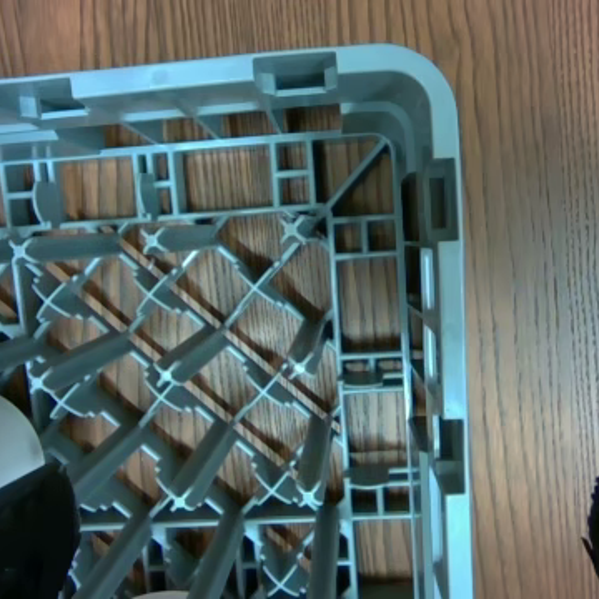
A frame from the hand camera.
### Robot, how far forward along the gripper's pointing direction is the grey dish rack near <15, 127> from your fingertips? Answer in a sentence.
To be level with the grey dish rack near <15, 127>, the gripper must still advance 165mm.

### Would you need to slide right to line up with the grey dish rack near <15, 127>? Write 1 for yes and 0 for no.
0

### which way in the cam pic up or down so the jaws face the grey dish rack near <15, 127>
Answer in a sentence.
Seen from the hand camera, aiming at the grey dish rack near <15, 127> calls for a shift up.

